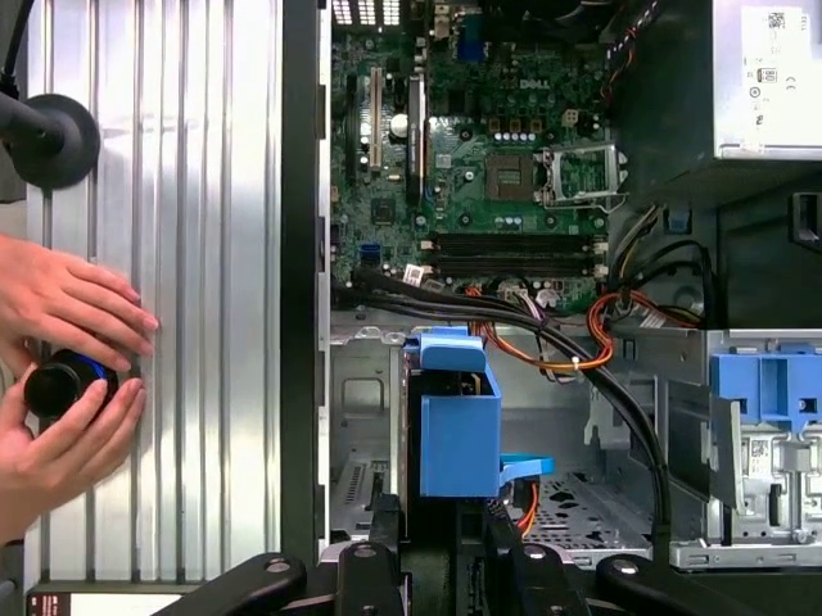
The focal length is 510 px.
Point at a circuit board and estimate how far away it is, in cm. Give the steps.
Position in the image: (511, 105)
Endpoints: (462, 284), (474, 61)
Span in pixels = sqrt((474 - 462)^2 + (284 - 61)^2) = 223 px
True span ≈ 19.7 cm
Depth = focal length * true span / span in pixels = 510 * 19.7 / 223 = 45.1 cm
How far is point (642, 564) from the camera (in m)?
0.106
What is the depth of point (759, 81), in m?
0.306
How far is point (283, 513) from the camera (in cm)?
27.9
